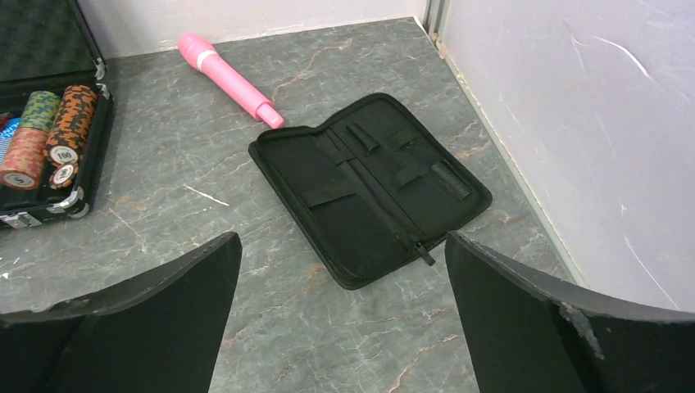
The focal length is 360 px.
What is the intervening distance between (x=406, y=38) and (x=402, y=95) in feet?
0.463

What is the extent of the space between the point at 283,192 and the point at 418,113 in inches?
9.32

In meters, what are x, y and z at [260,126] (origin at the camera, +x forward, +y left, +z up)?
(0.488, 0.118, 0.099)

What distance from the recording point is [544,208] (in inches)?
16.60

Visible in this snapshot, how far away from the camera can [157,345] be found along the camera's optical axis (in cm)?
8.4

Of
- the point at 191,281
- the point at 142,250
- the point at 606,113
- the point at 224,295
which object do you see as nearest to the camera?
the point at 191,281

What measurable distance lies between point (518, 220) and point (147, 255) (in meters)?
0.419

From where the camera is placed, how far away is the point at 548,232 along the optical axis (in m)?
0.405

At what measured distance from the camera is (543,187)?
1.407 ft

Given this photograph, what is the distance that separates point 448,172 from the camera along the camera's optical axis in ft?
1.361

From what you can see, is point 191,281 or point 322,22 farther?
point 322,22

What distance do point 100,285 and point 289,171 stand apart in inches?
9.15

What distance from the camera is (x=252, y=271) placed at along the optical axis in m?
0.376

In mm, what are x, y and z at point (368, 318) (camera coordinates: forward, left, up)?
(348, -22, -119)

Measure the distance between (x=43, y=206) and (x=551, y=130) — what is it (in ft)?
1.881

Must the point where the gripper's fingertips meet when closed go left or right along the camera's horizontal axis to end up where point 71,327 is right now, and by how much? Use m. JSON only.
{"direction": "left", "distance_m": 0.044}

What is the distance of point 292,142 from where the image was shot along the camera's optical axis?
0.437 metres

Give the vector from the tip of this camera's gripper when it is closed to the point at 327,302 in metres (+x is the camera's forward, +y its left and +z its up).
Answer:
(0.208, 0.017, -0.089)

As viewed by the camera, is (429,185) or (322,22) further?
(322,22)

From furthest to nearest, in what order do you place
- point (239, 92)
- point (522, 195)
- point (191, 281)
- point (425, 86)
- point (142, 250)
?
point (425, 86) > point (239, 92) > point (522, 195) > point (142, 250) > point (191, 281)

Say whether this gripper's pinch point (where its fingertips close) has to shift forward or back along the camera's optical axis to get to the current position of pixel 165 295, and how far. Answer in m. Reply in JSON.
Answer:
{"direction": "back", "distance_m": 0.062}

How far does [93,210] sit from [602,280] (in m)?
0.580

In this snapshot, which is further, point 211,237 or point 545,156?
point 545,156

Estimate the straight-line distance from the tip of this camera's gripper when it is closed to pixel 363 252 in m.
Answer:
0.216

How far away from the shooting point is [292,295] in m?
0.361

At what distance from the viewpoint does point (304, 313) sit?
351mm

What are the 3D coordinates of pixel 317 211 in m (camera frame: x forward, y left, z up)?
(0.377, 0.030, -0.015)
